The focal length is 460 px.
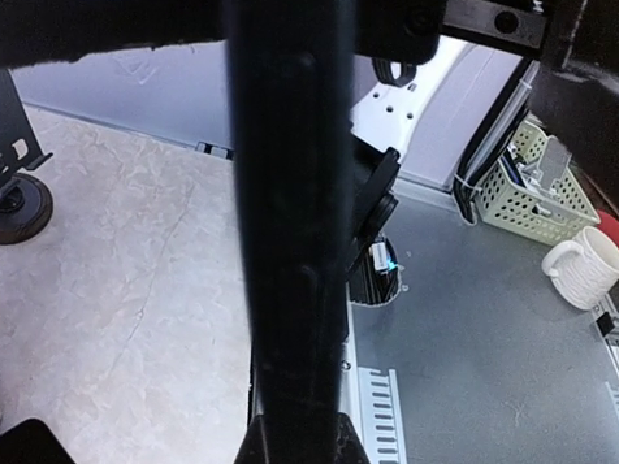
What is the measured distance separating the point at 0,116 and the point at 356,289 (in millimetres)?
376

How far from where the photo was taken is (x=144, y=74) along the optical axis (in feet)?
1.80

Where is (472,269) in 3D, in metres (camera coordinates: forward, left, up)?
(0.568, -0.210, -0.050)

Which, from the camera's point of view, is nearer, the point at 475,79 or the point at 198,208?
the point at 198,208

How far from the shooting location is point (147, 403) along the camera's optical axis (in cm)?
31.3

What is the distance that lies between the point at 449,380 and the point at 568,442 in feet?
0.57

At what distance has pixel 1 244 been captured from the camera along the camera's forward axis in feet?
1.14

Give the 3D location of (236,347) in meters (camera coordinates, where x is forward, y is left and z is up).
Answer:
(0.377, 0.061, -0.098)

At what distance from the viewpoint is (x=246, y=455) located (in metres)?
0.08

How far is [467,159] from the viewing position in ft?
2.12

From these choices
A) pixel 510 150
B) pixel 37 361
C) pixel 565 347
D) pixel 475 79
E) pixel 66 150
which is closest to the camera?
pixel 37 361

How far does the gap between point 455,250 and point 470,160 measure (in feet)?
0.49

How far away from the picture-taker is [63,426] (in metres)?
0.27

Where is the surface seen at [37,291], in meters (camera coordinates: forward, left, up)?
(0.335, 0.226, -0.053)

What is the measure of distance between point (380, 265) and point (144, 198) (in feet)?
0.87

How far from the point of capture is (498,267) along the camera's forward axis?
0.59 metres

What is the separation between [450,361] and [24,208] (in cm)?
44.5

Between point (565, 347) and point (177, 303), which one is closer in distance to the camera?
point (177, 303)

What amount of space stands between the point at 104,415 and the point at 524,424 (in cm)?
39.9

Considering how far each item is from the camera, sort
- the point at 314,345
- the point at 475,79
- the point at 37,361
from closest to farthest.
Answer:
the point at 314,345 → the point at 37,361 → the point at 475,79

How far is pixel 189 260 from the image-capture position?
0.42 m

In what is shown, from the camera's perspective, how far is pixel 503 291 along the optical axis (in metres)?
0.56

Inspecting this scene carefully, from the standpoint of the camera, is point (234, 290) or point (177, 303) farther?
point (234, 290)
